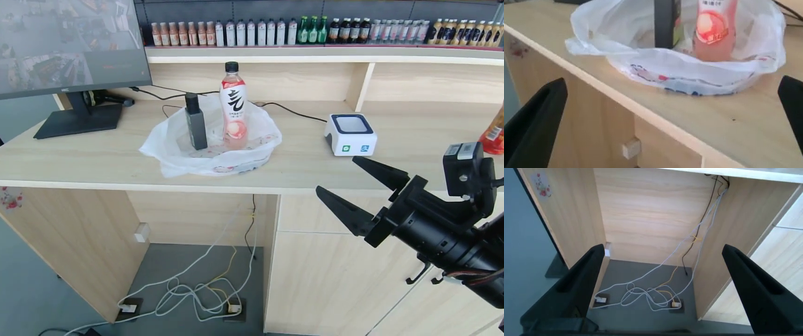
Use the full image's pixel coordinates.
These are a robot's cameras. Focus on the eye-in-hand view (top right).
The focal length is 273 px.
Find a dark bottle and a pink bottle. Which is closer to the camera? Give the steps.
Dark bottle: pixel (667, 14), depth ≈ 47.2 cm
Pink bottle: pixel (717, 4), depth ≈ 39.1 cm
Depths: 39.1 < 47.2
Closer to the camera: pink bottle
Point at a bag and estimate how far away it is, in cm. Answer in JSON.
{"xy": [755, 46], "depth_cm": 41.3}
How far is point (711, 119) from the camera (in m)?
0.35
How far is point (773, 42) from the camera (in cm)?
38.1
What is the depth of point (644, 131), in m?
1.29
